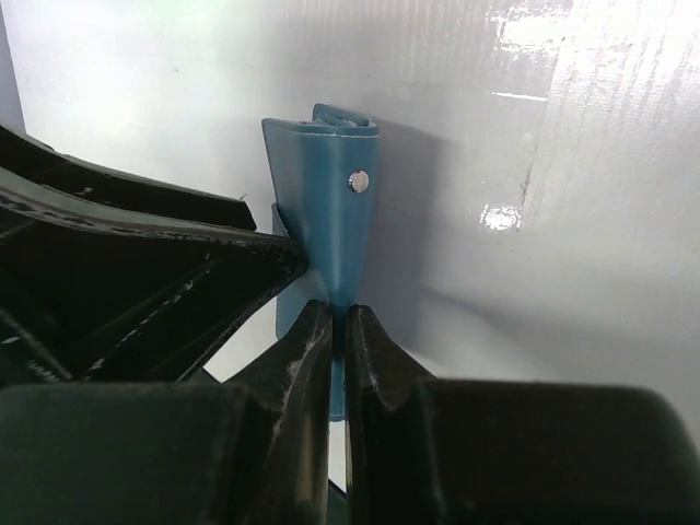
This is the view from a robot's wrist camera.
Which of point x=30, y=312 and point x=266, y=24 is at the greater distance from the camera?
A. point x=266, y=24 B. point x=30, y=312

A.

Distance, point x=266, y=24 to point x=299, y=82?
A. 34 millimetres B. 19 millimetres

A.

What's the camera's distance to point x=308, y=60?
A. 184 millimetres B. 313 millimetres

A.

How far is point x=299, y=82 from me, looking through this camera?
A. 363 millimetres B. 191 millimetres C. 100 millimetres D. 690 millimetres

B.

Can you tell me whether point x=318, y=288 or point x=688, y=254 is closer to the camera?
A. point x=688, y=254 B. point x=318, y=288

A.

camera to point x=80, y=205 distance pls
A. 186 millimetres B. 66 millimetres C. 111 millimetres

C.

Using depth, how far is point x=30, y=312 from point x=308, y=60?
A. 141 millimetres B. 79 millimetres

A.

